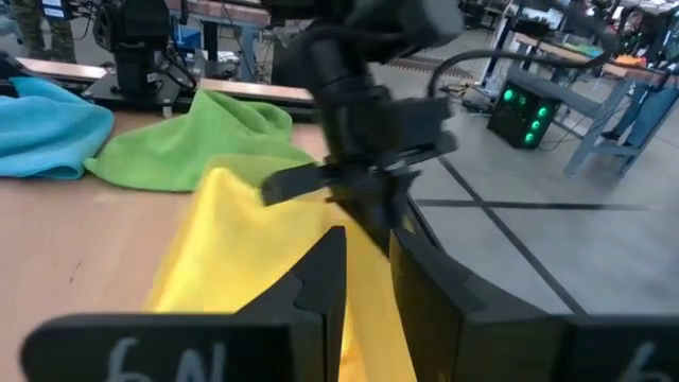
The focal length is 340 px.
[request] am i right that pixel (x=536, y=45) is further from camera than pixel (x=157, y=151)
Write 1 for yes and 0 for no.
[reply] 1
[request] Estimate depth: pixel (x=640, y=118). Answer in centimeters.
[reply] 294.6 cm
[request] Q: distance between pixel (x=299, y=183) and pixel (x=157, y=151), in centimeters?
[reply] 26.5 cm
